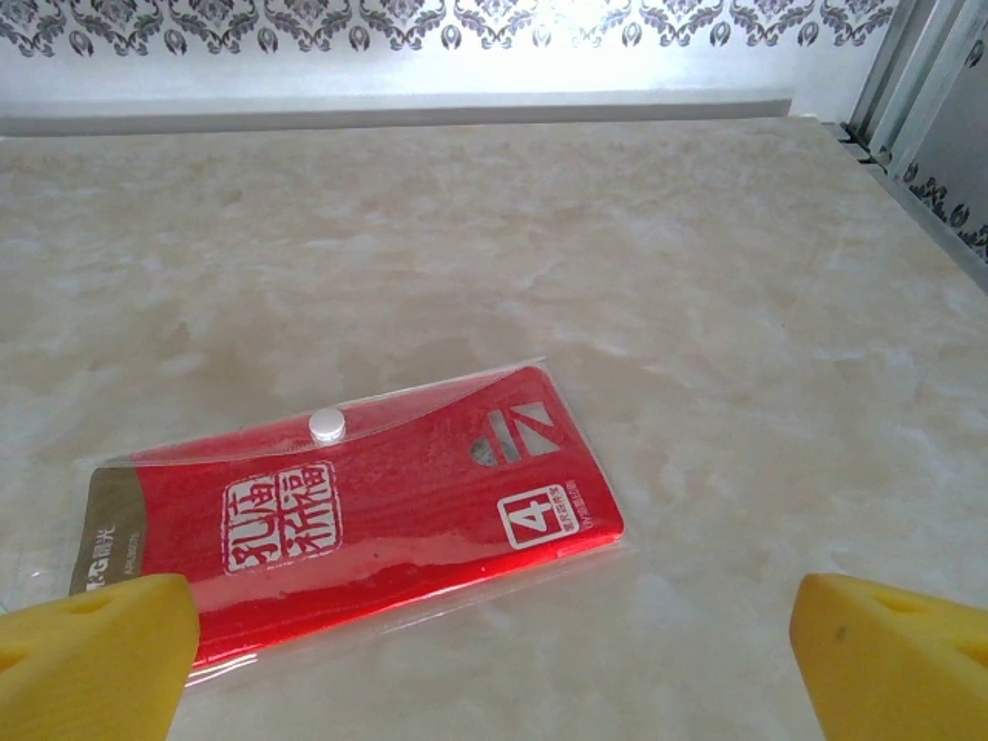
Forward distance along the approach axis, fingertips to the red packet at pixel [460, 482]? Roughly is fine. ~10 centimetres
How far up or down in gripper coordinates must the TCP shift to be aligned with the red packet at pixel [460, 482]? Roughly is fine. Down 4 centimetres
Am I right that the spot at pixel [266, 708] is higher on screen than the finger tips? No
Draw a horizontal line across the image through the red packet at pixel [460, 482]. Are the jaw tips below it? Yes
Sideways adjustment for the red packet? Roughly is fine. Left 1 centimetre
